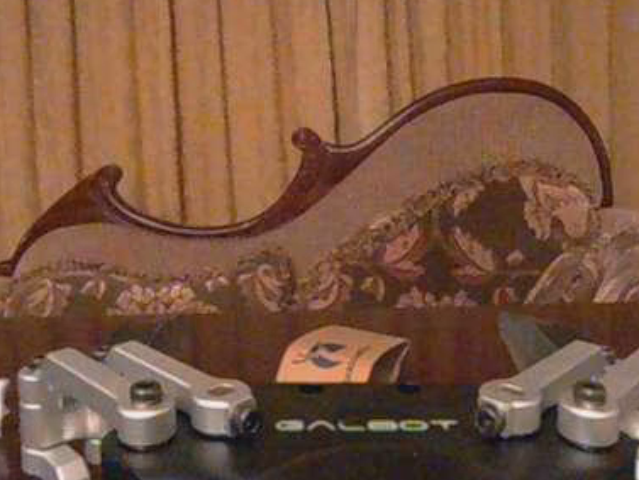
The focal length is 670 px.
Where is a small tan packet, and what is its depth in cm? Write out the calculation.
Pixel: (331, 353)
Opposite edges: (283, 354), (405, 354)
Apparent size = 405 - 283 = 122 px
Actual size ≈ 8.0 cm
Depth = focal length · actual size / apparent size = 670 · 8.0 / 122 = 43.9 cm
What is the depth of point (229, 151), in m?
2.375
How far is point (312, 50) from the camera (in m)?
2.291
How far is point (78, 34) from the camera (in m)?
2.359
